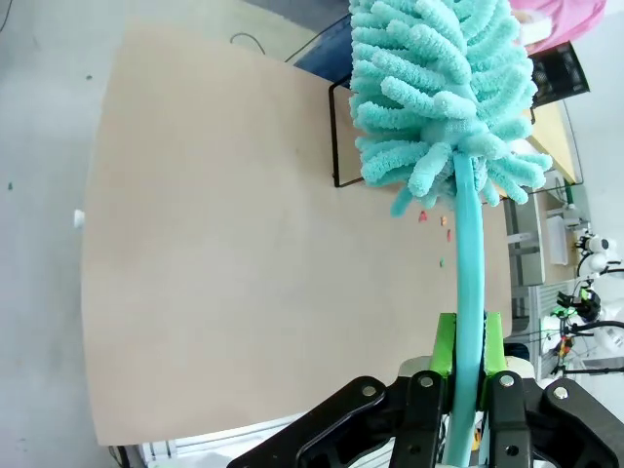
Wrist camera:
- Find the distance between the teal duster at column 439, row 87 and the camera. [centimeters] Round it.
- about 12 cm
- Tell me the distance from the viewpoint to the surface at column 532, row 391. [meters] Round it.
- about 0.09 m
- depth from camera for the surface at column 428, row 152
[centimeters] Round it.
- about 12 cm
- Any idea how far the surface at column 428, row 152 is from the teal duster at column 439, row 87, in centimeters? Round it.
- about 3 cm
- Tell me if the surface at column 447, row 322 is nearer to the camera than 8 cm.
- no
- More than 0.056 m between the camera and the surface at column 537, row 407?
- yes
